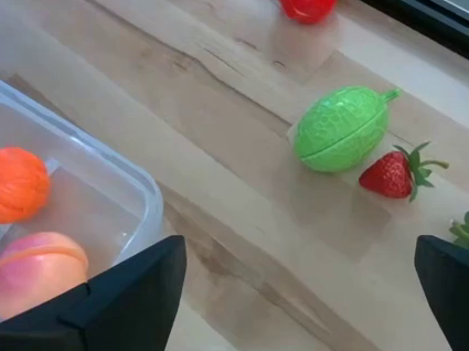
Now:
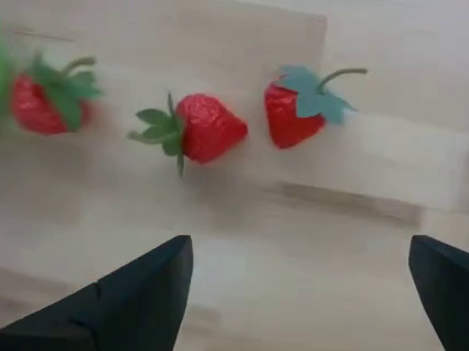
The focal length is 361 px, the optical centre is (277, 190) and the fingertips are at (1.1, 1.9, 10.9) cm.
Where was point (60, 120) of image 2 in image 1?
[408, 190]
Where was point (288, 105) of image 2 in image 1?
out of view
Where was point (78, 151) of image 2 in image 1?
[385, 214]
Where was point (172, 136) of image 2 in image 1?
out of view
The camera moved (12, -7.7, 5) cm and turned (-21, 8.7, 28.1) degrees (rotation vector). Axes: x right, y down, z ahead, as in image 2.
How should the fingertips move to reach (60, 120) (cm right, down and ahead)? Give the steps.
In image 1: (408, 190)
Lens distortion: small
Corrected for the turn = (408, 190) rotated by (21, -8.7, -28.1) degrees = (311, 5)
Disparity in x = 311 - 60 = 251 px
Pixels from centre = 311 - 277 = 34 px
Depth = (focal length * move right - pixels from centre * move ahead) / disparity = (361 * 12 - 34 * 5) / 251 = (4332 - 170) / 251 = 4162 / 251 = 16.6 cm
Right of the camera = (x - centre x) * depth / focal length = (60 - 277) * 16.6 / 361 = -10.0 cm
Down from the camera = (y - centre y) * depth / focal length = (120 - 190) * 16.6 / 361 = -3.2 cm
From the fingertips = (right, down, depth) - fingertips = (-10.0, -3.2, 16.6) - (1.1, 1.9, 10.9) = (-11.1, -5.1, 5.7) cm
Would closing now pinch that exact spot? no
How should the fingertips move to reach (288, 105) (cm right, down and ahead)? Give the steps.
In image 1: out of view, so can't triangulate
Depth: about 16.0 cm
Right of the camera = (x - centre x) * depth / focal length = (288 - 277) * 16.0 / 361 = 0.5 cm
Down from the camera = (y - centre y) * depth / focal length = (105 - 190) * 16.0 / 361 = -3.8 cm
From the fingertips = (right, down, depth) - fingertips = (0.5, -3.8, 16.0) - (1.1, 1.9, 10.9) = (-0.6, -5.7, 5.1) cm
Would closing now pinch that exact spot? no
